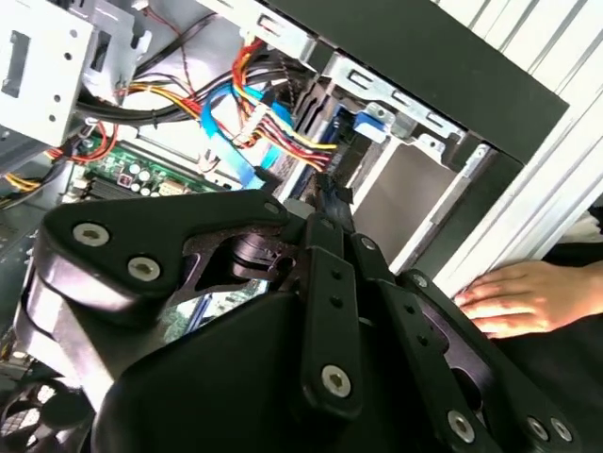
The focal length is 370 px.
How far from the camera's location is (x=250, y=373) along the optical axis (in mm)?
67

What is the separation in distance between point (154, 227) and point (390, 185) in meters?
0.266

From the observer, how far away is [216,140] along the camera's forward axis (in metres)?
0.166

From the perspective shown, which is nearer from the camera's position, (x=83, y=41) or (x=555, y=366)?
(x=83, y=41)

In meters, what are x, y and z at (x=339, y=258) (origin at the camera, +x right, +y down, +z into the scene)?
(0.012, 0.010, 0.111)

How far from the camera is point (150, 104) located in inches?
12.83

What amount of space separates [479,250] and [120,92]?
1.353ft

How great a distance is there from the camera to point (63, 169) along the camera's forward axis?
332mm

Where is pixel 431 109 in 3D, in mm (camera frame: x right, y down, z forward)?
(67, -59, 188)

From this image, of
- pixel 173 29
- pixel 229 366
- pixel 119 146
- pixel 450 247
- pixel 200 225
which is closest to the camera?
pixel 229 366

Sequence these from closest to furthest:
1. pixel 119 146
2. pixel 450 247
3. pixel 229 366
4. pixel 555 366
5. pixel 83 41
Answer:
pixel 229 366, pixel 83 41, pixel 450 247, pixel 119 146, pixel 555 366

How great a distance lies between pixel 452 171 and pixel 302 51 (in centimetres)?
11.1

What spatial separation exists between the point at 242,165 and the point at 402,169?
0.188 meters

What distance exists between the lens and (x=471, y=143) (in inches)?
7.81

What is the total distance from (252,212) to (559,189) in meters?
0.444

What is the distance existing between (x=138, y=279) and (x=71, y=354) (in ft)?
0.063

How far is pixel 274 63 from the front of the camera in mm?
262

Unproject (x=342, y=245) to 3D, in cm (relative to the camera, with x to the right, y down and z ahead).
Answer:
(1.3, 0.7, 11.8)

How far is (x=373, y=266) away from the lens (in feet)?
0.383

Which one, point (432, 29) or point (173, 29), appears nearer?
point (432, 29)

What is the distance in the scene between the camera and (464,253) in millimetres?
450

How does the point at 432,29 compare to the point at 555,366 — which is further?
the point at 555,366

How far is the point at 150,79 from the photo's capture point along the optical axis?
309mm
